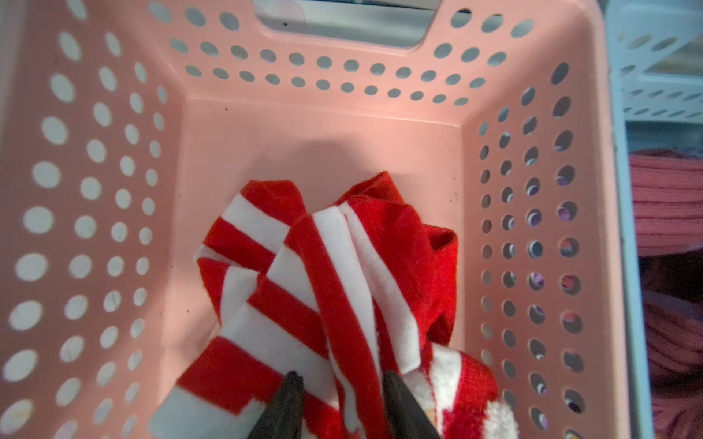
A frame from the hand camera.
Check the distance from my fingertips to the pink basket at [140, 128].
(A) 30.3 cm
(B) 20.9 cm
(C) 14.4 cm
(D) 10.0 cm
C

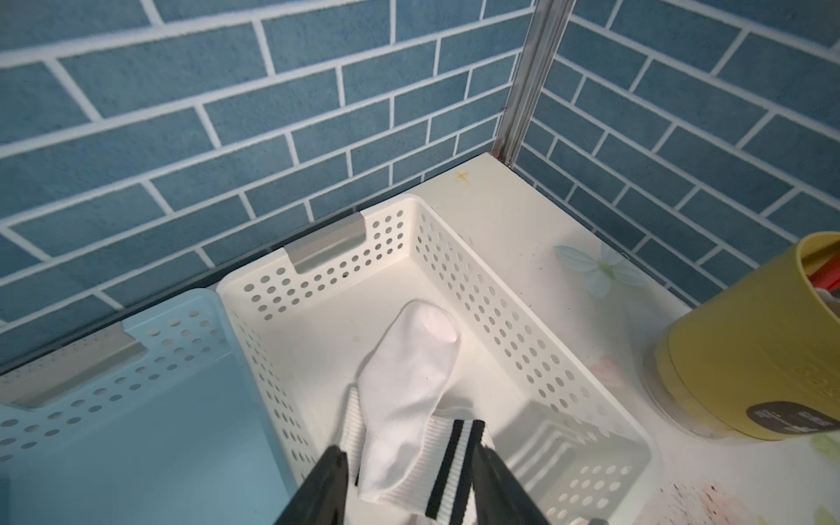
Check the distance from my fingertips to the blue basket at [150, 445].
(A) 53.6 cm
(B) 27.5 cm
B

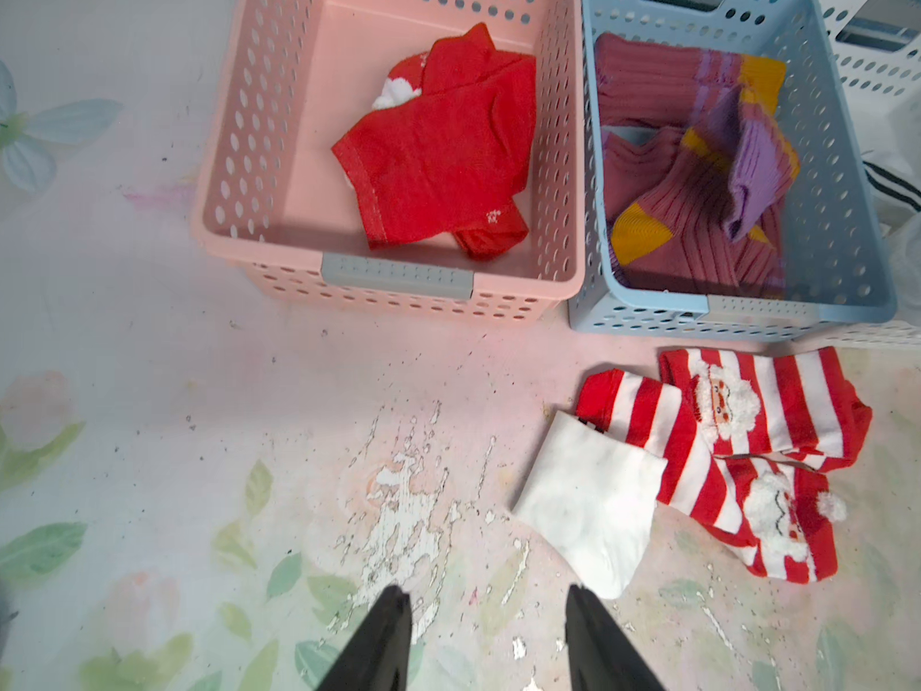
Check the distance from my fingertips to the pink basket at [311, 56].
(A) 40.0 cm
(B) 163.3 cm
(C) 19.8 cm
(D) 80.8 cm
A

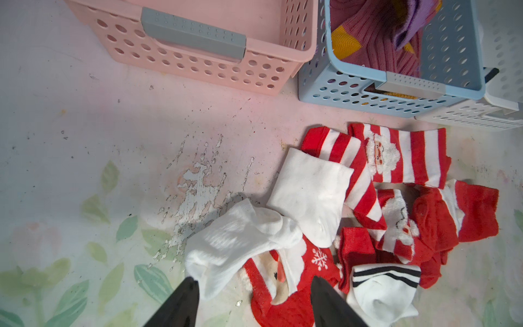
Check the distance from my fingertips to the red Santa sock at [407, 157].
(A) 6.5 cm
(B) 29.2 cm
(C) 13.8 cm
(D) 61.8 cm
B

